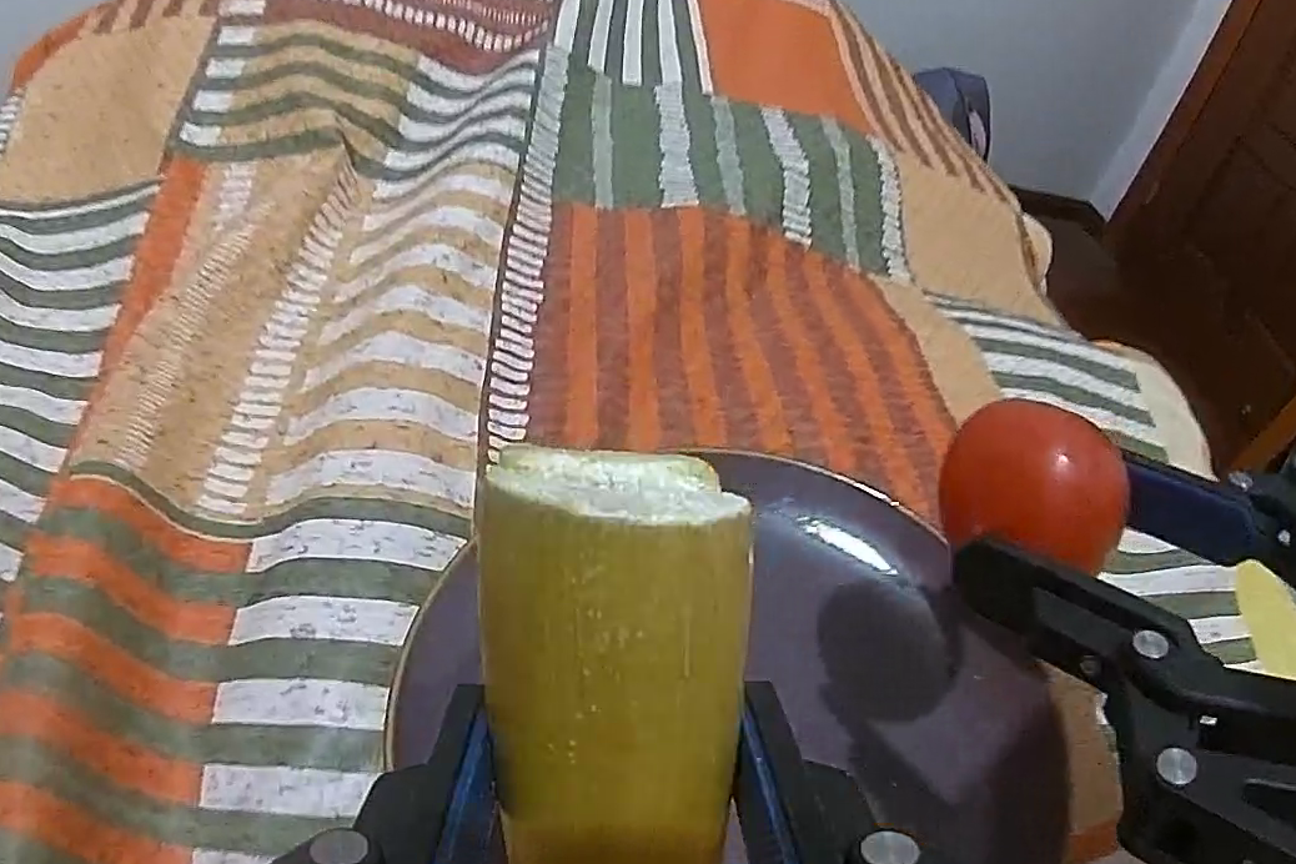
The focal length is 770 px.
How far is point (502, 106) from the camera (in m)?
0.334
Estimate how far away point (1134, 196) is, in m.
1.658
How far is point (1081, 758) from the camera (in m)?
0.219
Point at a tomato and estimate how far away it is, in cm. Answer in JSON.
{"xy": [1029, 473], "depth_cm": 13.9}
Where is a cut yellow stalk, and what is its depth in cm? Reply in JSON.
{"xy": [613, 563], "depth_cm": 8.6}
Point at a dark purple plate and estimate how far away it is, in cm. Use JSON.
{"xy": [904, 693], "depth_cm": 21.9}
